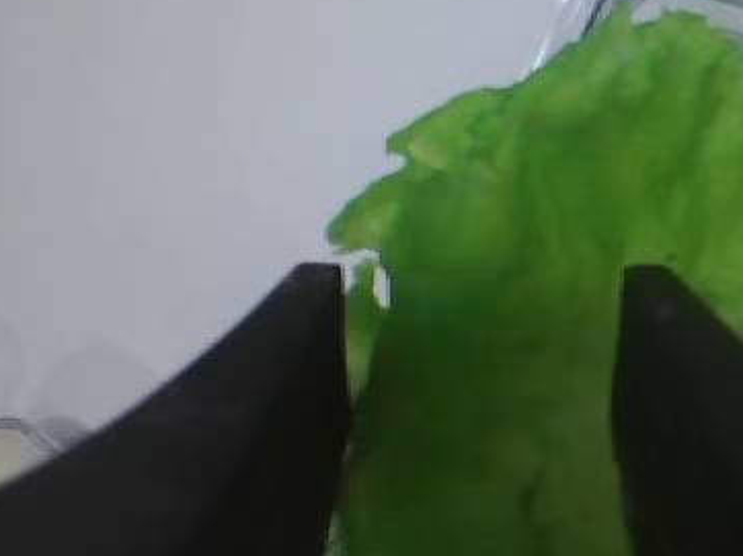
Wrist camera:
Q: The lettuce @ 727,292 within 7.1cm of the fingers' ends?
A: yes
